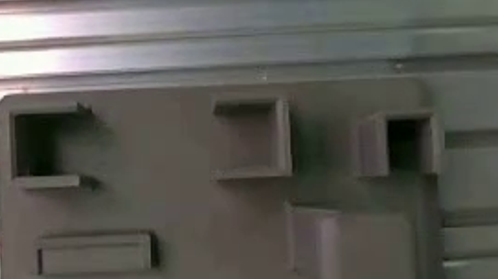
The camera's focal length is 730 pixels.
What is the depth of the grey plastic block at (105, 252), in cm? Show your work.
Real size ~ 5.4 cm
Endpoints: (37, 255), (150, 251)
Size in the image = sqrt((150 - 37)**2 + (255 - 251)**2) = 113 px
Distance = focal length * real size / size in the image = 730 * 5.4 / 113 = 34.9 cm
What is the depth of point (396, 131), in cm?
34.4
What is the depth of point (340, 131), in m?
0.362
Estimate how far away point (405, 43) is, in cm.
37.0
